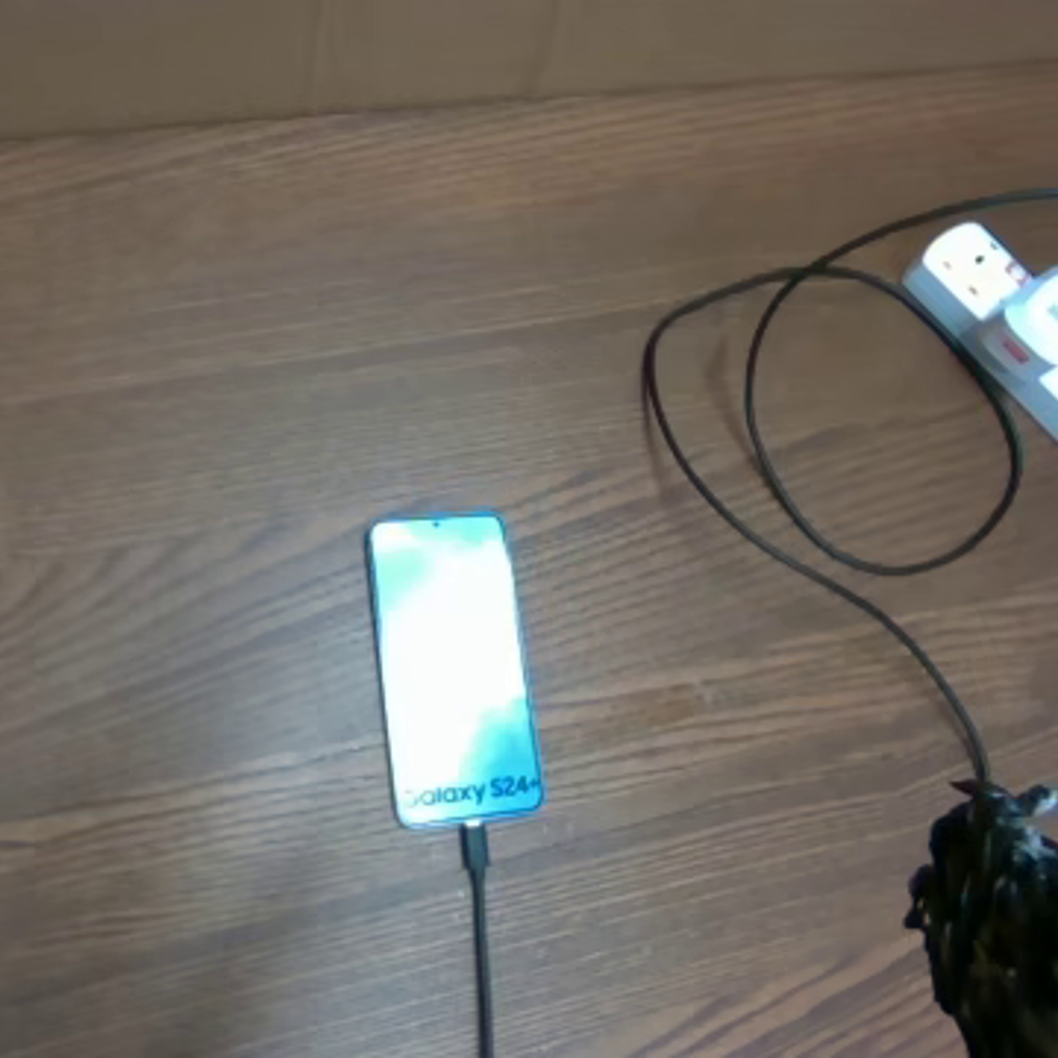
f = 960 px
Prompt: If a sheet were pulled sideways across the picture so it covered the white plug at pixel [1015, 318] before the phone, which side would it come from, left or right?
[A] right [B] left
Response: A

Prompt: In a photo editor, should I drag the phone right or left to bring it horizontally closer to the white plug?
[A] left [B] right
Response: B

